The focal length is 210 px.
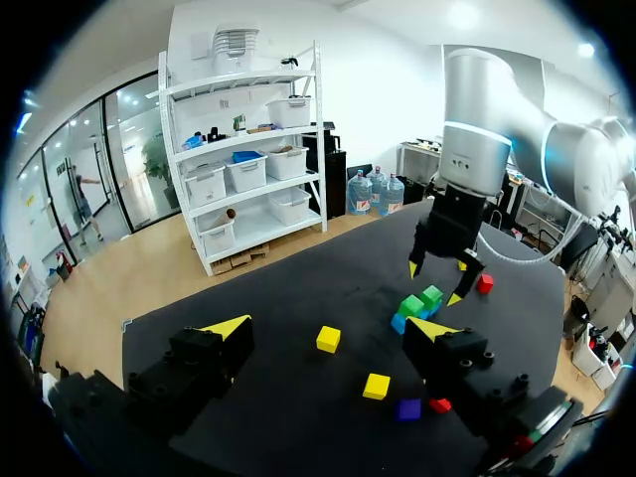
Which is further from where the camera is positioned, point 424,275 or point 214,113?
point 214,113

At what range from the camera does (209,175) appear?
1189 mm

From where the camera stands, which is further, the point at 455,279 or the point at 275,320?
the point at 455,279

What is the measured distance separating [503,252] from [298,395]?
684mm

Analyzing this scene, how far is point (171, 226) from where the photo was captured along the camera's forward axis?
2263 mm

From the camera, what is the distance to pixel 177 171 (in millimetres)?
1050

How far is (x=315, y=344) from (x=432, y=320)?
0.223m

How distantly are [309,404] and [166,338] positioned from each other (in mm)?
310

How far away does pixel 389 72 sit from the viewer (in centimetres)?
192.3

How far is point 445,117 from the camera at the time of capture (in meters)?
0.201

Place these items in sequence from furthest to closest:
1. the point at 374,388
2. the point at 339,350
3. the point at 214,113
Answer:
1. the point at 214,113
2. the point at 339,350
3. the point at 374,388

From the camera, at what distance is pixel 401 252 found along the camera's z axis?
1.719 ft

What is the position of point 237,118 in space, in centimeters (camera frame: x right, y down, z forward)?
(-66.0, -90.6, 122.9)

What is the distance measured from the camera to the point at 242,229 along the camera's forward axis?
1755 mm

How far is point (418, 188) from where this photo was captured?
95.02 inches

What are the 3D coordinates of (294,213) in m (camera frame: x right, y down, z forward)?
(-0.282, -0.255, 1.772)

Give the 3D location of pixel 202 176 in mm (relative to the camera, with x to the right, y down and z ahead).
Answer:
(-831, -441, 1160)

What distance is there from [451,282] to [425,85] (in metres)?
3.326

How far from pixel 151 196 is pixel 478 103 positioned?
11.570ft

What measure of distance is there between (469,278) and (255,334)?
370 millimetres

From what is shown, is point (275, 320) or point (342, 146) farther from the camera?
point (342, 146)

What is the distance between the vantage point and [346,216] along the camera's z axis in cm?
226.8

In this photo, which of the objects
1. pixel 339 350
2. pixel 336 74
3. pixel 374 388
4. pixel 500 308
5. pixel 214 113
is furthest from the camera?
pixel 336 74
